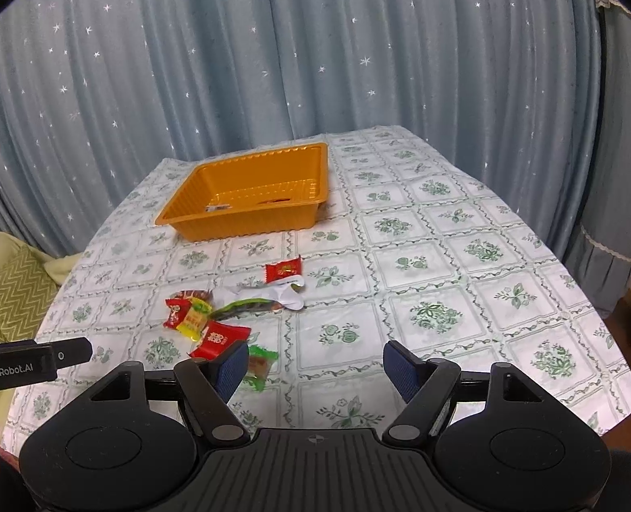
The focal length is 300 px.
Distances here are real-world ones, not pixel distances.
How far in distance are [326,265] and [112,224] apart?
567 millimetres

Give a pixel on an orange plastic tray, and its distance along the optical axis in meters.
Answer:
(244, 225), 0.445 meters

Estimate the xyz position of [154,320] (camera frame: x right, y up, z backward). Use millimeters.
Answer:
(-210, -81, -345)

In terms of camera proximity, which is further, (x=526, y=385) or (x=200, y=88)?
(x=200, y=88)

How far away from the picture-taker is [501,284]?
30.0 centimetres

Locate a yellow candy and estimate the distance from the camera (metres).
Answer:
[194,321], 0.314 metres

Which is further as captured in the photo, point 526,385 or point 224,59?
point 224,59

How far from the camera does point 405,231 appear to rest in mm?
413

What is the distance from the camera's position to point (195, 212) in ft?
1.722

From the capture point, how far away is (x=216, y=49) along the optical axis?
74.7 centimetres

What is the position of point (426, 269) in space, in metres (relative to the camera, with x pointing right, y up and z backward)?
(0.132, -0.016, -0.344)

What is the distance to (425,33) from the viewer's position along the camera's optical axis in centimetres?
72.5

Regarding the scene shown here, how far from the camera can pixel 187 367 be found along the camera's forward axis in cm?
8.4

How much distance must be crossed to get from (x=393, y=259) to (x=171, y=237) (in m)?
0.387

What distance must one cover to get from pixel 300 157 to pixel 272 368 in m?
0.408

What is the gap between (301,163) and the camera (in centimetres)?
55.8

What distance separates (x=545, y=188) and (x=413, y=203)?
3.395 feet

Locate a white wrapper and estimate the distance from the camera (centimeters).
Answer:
[290,295], 31.1 centimeters

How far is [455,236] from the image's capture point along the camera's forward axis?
0.382m

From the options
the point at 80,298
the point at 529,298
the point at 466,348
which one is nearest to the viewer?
the point at 466,348
